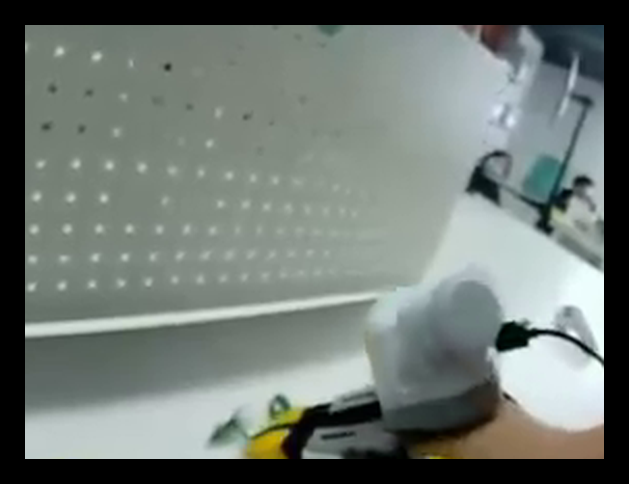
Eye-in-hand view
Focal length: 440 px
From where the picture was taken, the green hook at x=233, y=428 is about 31.5 centimetres away.
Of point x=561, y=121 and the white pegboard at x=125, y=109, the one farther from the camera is point x=561, y=121.
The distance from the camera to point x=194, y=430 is 29.8 centimetres.
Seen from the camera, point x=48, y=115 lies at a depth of 24.3 centimetres.
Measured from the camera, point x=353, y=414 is 27.9 centimetres away.
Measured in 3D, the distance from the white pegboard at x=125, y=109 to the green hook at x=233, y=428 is 25.1 centimetres.
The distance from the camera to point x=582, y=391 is 58.6 centimetres.
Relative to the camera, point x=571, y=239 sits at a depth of 297.1 centimetres.
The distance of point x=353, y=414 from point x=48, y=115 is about 28.5 centimetres.
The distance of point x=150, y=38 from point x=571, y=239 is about 342.3 centimetres.
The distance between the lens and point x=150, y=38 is 26.2 centimetres.
